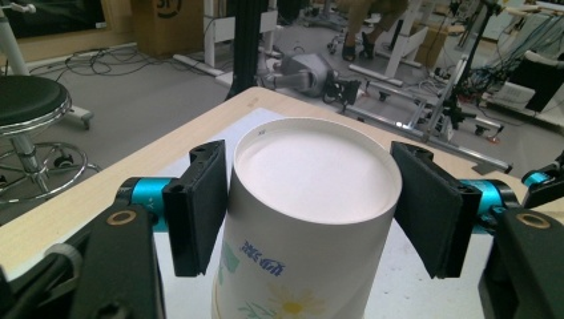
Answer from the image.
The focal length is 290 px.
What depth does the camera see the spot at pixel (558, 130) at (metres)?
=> 2.209m
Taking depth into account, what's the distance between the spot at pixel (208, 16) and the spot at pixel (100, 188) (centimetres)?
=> 188.8cm
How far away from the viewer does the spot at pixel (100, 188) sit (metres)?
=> 0.321m
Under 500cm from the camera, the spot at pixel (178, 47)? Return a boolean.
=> true
